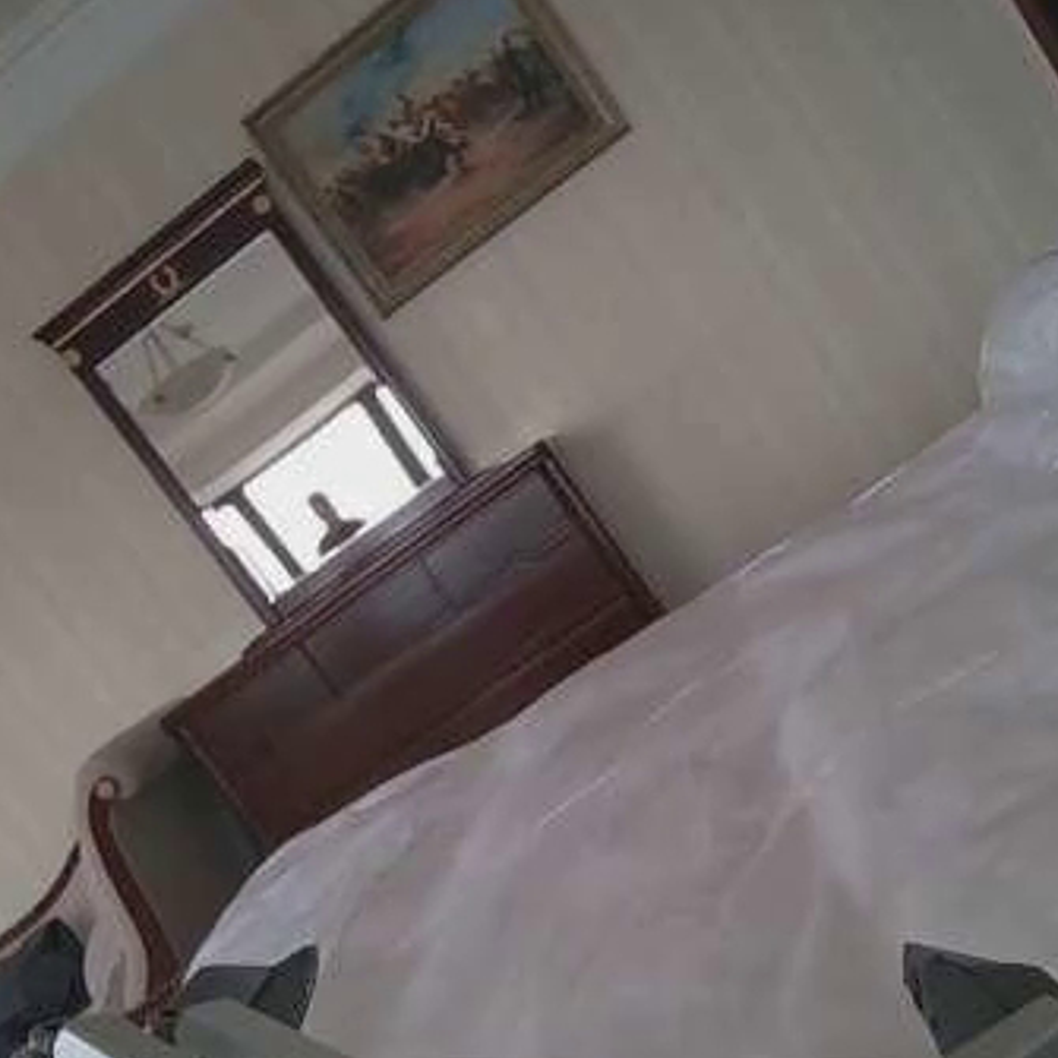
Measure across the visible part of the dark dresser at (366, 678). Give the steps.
Physical span ≈ 111.8 cm
Edge pixels: (219, 779), (597, 521)
Span in the image = √((597 − 219)² + (779 − 521)²) = 458 px
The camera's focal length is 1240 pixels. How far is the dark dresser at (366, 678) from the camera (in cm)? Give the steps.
Distance from the camera = focal length × physical span / span in the image = 1240 × 111.8 / 458 = 302.7 cm
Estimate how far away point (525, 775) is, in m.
1.082
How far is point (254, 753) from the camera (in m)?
3.026
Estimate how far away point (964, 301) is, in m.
3.205
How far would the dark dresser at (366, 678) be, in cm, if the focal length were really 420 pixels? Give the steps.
Distance from the camera = focal length × physical span / span in the image = 420 × 111.8 / 458 = 102.5 cm
